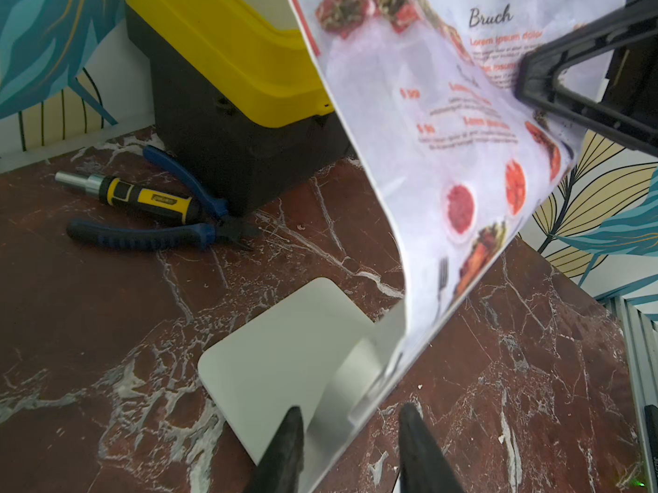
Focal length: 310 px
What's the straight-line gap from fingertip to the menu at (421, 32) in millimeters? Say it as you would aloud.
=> One hundred seventeen millimetres
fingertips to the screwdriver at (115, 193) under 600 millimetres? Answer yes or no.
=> Yes
